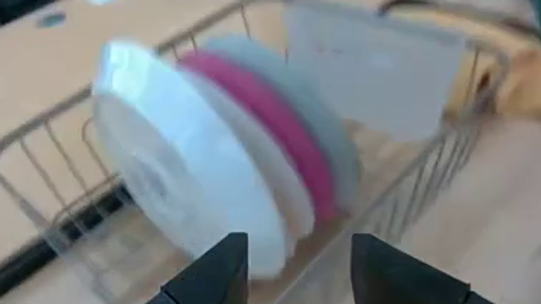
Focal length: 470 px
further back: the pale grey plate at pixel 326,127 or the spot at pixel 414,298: the pale grey plate at pixel 326,127
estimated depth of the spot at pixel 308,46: 50.4 cm
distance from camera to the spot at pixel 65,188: 58.6 cm
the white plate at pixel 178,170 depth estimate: 32.5 cm
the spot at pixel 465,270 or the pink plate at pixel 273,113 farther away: the spot at pixel 465,270
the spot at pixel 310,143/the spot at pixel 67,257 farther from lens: the spot at pixel 67,257
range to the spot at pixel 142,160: 36.3 cm
